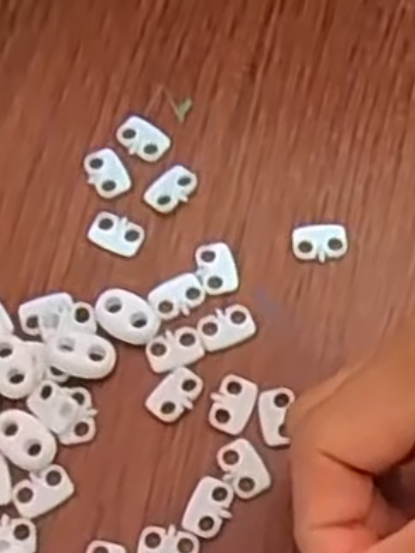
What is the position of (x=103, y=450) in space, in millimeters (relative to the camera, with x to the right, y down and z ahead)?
(-33, 56, 316)

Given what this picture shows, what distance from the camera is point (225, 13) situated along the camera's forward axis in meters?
0.389

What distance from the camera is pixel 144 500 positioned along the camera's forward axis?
1.009 ft

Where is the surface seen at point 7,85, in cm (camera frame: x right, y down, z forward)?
(-7.5, -7.1, 38.4)

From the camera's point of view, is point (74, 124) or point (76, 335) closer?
point (76, 335)

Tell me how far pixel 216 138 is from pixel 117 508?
0.459ft

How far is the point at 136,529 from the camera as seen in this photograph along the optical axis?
30.3 centimetres

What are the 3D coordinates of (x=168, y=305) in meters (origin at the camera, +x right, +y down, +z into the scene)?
(-0.013, 0.010, 0.335)

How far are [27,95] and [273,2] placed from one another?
10.0cm

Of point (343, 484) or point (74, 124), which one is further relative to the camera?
point (74, 124)

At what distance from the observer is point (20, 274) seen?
1.128ft

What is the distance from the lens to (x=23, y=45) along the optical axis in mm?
393

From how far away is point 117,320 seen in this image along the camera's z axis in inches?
12.99

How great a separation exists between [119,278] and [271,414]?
71 mm

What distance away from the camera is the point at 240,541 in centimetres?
30.1

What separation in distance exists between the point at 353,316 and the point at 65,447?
10.6 centimetres

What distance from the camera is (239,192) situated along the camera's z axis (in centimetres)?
35.6

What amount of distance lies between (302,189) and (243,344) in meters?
0.065

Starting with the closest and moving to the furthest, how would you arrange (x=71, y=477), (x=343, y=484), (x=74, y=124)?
(x=343, y=484) < (x=71, y=477) < (x=74, y=124)

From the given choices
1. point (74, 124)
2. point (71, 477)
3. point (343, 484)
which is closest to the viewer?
point (343, 484)

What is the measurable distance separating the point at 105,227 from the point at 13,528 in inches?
4.25

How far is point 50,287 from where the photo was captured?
34.2 centimetres
